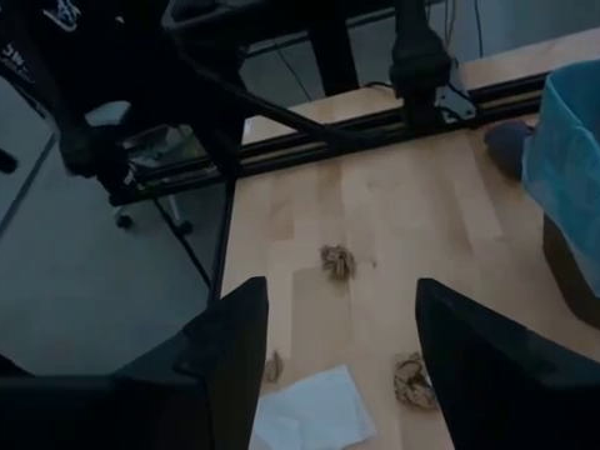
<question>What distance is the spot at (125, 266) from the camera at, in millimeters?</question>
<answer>1802mm</answer>
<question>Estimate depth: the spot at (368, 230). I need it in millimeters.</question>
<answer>626mm</answer>
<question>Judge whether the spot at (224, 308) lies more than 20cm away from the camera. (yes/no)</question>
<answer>No</answer>
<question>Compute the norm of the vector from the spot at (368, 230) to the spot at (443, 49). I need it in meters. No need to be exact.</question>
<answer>0.29m</answer>
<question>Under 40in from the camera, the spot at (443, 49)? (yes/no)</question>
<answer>Yes</answer>
